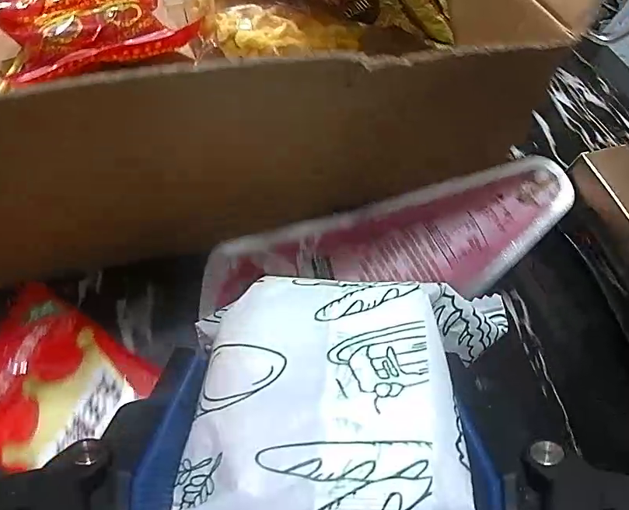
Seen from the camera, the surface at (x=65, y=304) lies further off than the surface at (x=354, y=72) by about four centimetres.
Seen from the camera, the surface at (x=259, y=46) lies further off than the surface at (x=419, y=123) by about six centimetres.
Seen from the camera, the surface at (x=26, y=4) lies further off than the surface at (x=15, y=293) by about four centimetres.
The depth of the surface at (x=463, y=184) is eighteen centimetres.
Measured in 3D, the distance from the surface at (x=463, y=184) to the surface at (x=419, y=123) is five centimetres.
